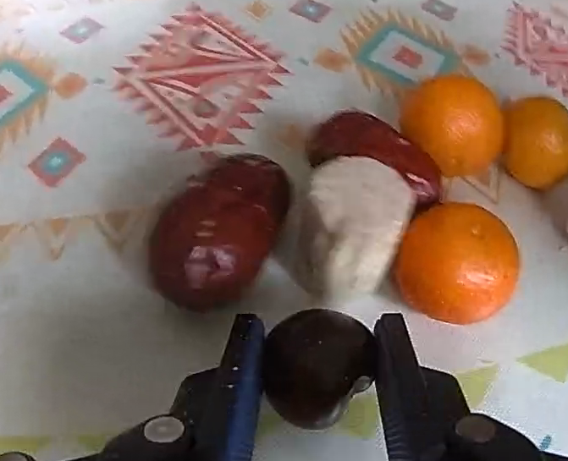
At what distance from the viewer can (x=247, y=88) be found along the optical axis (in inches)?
8.06

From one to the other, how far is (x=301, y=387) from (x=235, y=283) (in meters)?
0.032

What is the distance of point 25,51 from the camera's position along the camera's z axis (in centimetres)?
21.8

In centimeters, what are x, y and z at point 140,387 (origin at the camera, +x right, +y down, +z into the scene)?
(-3.8, 4.2, 13.1)

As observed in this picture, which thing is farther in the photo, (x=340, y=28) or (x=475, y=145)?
(x=340, y=28)

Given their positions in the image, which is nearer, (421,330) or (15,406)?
(15,406)

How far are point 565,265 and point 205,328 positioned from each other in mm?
119

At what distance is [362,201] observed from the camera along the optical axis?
0.131m

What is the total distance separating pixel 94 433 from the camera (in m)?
0.123

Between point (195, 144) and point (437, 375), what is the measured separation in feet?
0.405

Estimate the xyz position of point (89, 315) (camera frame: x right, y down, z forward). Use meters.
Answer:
(-0.057, 0.025, 0.143)

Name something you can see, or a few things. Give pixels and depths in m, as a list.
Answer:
- dark round chestnut-like fruit (318, 373): 0.114 m

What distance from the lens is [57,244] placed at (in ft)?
0.514

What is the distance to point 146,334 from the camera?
5.54 inches

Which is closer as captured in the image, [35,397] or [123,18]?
[35,397]

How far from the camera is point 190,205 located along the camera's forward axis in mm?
132

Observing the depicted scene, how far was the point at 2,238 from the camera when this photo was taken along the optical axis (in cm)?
15.6

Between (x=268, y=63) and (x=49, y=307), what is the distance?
135 millimetres
